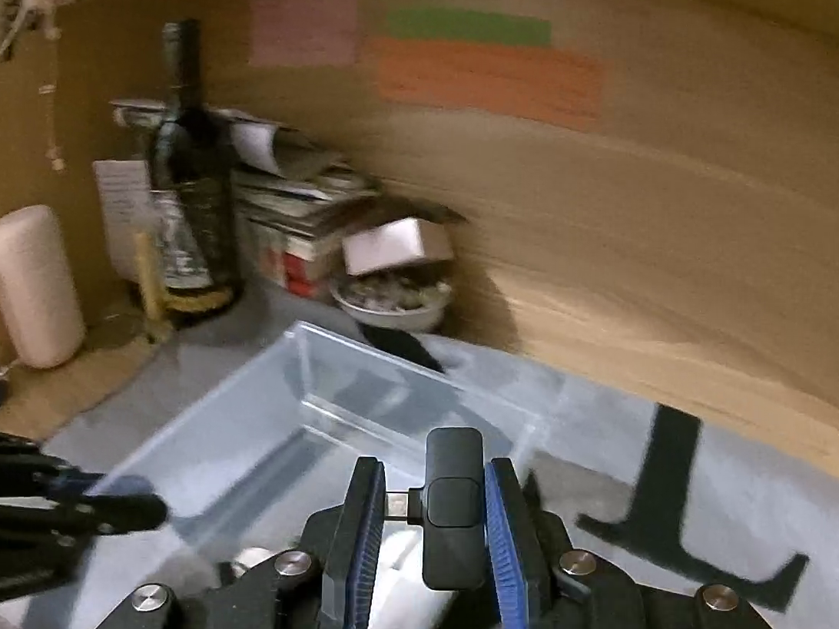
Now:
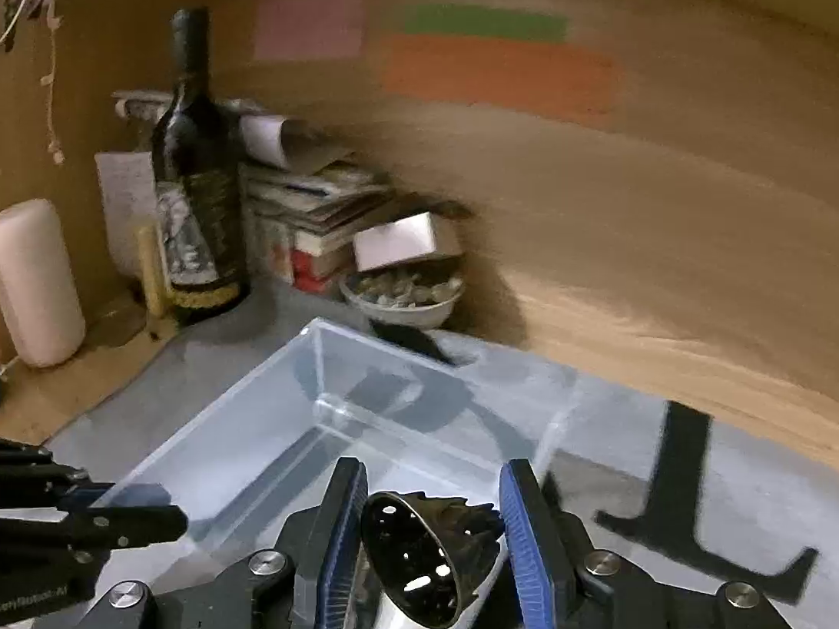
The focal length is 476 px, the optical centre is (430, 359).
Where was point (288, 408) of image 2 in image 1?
[275, 410]
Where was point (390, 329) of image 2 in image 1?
[379, 333]
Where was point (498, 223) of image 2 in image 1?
[487, 226]
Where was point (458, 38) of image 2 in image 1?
[446, 43]
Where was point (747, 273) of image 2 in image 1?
[738, 274]
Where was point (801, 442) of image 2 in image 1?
[796, 446]
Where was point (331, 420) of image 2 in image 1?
[317, 421]
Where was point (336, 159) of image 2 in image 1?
[329, 165]
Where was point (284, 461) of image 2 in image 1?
[271, 461]
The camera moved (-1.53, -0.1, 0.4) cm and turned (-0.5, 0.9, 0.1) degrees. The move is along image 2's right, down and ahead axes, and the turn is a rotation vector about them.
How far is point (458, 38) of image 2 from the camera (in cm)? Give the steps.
Same point in image 1: (446, 43)
Lens distortion: too large to triangulate
Depth by eye ≈ 33.4 cm
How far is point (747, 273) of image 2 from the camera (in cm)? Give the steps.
Same point in image 1: (738, 274)
Lens distortion: too large to triangulate
Depth by eye ≈ 32.0 cm
